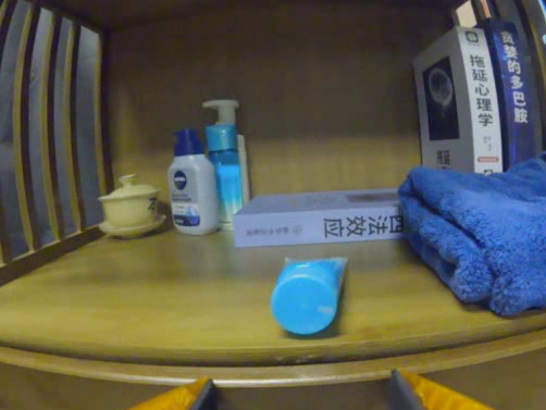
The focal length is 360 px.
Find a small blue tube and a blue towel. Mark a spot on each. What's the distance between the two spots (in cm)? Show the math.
Small blue tube: pixel (298, 322), depth ≈ 17.1 cm
Blue towel: pixel (535, 237), depth ≈ 17.1 cm
Gap in the image plane ≈ 14.2 cm
Depth gap = 17.1 - 17.1 = 0.0 cm
Distance = √(gap in the image plane² + depth gap²) = √(14.2² + 0.0²) = 14.2 cm
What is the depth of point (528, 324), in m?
0.167
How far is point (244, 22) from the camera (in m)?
0.445
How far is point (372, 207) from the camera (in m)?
0.369
